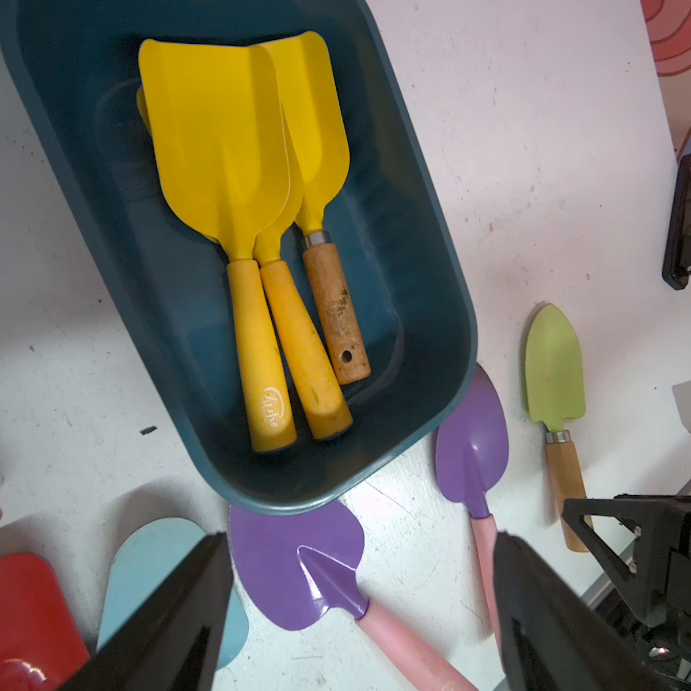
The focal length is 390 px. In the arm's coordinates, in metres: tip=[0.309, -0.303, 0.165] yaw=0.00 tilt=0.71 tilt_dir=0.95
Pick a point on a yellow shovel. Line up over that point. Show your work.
Yellow shovel: at (213, 99)
Where the gripper would land: (253, 458)
Gap right in the image ≈ -0.028 m
Gap up in the image ≈ 0.173 m
Image right, in the arm's axes = (cos(yaw), sin(yaw)) = (cos(0.00), sin(0.00)) = (1.000, 0.000)
Image up, in the arm's axes = (-sin(yaw), cos(yaw)) = (0.000, 1.000)
Move = gap right * image right + gap up * image up = -0.028 * (1.000, 0.000) + 0.173 * (0.000, 1.000) = (-0.028, 0.173) m
New position = tip + move = (0.309, -0.303) + (-0.028, 0.173) = (0.281, -0.130) m
Distance to move = sqrt((-0.028)^2 + 0.173^2) = 0.175 m
Lined up before the move (within 0.02 m)? 0.175 >= 0.02, so no
